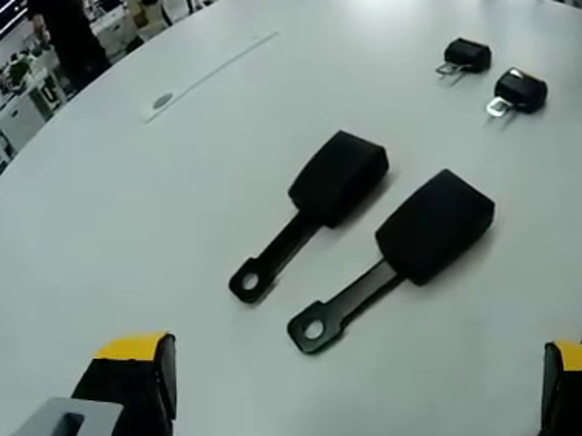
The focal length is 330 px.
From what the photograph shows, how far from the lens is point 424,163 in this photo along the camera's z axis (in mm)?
251

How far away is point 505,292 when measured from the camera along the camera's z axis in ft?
0.564

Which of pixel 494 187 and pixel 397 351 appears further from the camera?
pixel 494 187

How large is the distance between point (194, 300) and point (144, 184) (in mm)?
168

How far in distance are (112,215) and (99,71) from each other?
2097mm

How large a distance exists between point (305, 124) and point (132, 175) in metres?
0.217

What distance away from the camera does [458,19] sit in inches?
15.58

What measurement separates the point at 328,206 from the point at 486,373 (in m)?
0.154

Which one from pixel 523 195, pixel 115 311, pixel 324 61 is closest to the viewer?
pixel 523 195

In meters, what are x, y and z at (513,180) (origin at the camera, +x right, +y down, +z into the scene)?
(0.174, -0.027, 0.215)

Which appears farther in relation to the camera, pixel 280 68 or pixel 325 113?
pixel 280 68

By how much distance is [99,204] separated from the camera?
34.6cm

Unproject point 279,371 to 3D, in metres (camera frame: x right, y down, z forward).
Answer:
(-0.011, 0.097, 0.192)

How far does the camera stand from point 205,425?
0.181 meters

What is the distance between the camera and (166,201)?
0.314m

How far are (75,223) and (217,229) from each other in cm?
21.7

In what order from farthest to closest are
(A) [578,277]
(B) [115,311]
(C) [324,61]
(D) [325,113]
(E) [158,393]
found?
(C) [324,61], (D) [325,113], (B) [115,311], (A) [578,277], (E) [158,393]

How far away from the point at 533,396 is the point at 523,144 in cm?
21.2

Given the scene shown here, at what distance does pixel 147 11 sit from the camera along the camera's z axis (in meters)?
1.729

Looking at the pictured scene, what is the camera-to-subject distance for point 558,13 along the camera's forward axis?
361 millimetres

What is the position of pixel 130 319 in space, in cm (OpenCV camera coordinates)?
(-13.7, 8.6, 24.3)

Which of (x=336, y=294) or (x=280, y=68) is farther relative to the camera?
(x=280, y=68)

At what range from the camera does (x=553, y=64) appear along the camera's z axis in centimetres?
27.9
